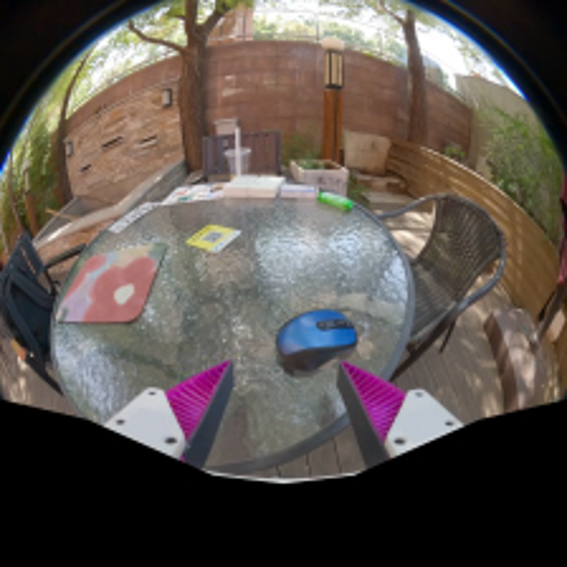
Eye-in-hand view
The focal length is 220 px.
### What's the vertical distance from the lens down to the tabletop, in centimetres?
22.2

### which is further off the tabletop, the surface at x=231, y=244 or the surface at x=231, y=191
surface at x=231, y=191

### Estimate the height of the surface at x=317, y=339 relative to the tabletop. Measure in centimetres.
2.8

